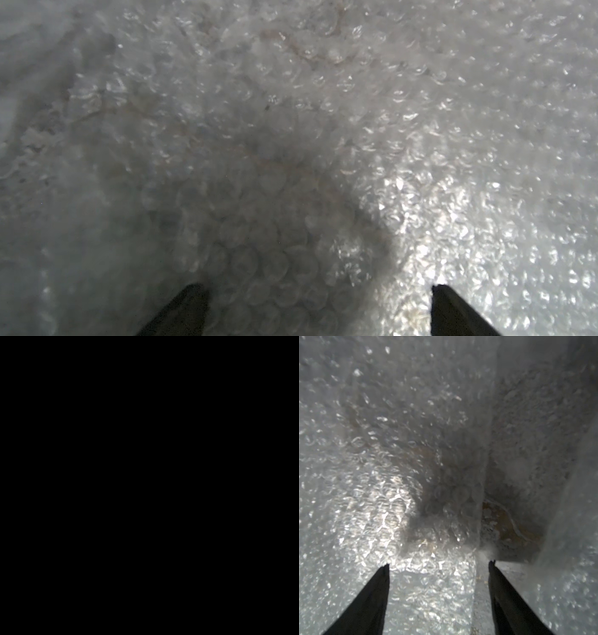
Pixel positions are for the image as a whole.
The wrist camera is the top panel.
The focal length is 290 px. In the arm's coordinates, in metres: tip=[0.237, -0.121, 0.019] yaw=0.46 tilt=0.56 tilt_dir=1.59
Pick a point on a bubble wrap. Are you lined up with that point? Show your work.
Bubble wrap: pixel (425, 211)
Spot straight below the gripper: (312, 290)
Error right in the picture ≈ 0.048 m
Error up in the picture ≈ 0.025 m
Picture right, in the arm's axes = (cos(yaw), sin(yaw)) = (cos(0.46), sin(0.46)) = (0.896, 0.444)
Picture up, in the arm's axes = (-sin(yaw), cos(yaw)) = (-0.444, 0.896)
Move = error right × picture right + error up × picture up = 0.048 × (0.896, 0.444) + 0.025 × (-0.444, 0.896) = (0.032, 0.044) m
New position = tip + move = (0.237, -0.121) + (0.032, 0.044) = (0.269, -0.077) m
Distance to move = √(0.032² + 0.044²) = 0.054 m
Lined up (within 0.02 m)? 0.054 ≥ 0.02, so no
